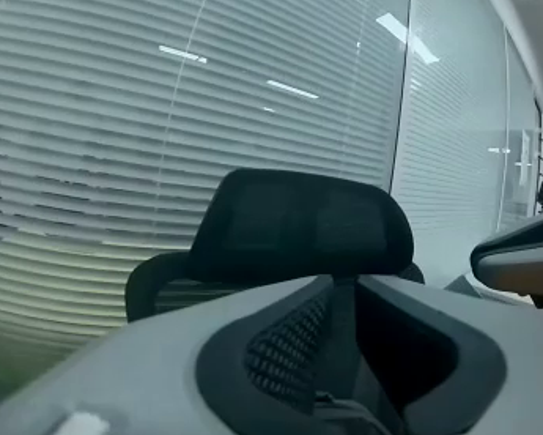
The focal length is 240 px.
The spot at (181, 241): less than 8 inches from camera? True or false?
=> False
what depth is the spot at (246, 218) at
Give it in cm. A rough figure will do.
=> 33 centimetres, roughly.
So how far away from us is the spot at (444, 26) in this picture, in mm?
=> It's roughly 525 millimetres from the lens.
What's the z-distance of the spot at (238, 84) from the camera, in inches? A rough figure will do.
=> Approximately 16 inches.
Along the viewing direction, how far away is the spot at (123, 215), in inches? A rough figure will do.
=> That's 15 inches.
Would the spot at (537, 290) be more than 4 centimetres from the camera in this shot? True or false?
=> True
